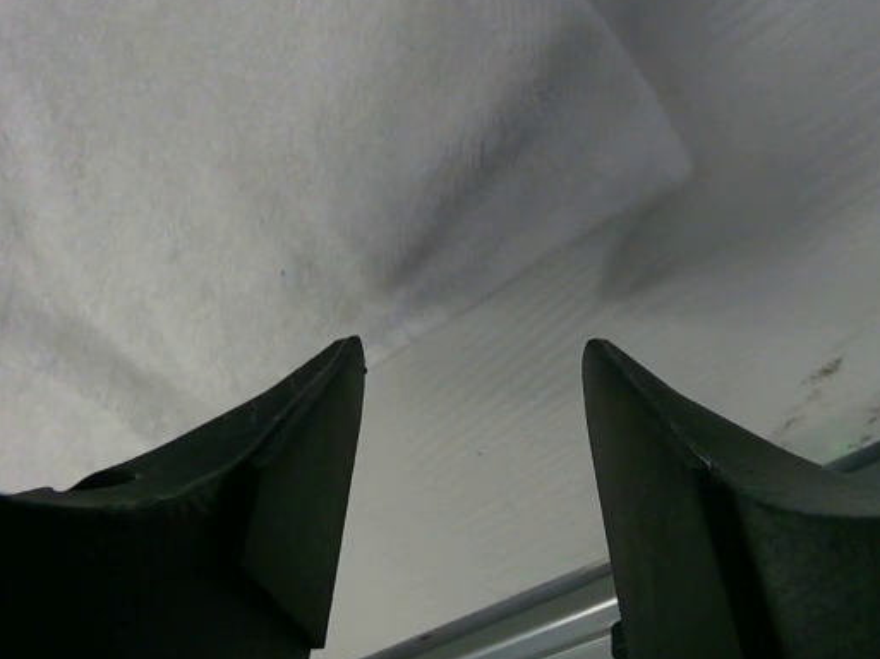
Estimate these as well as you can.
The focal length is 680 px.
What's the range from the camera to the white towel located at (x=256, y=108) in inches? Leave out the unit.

5.4

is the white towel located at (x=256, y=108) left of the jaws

Yes

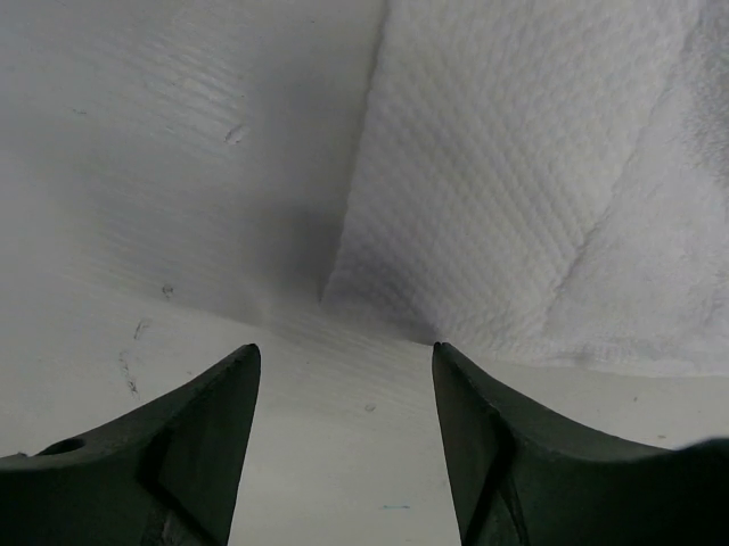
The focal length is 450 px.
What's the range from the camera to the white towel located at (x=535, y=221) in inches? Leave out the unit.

5.4

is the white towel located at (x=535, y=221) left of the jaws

No

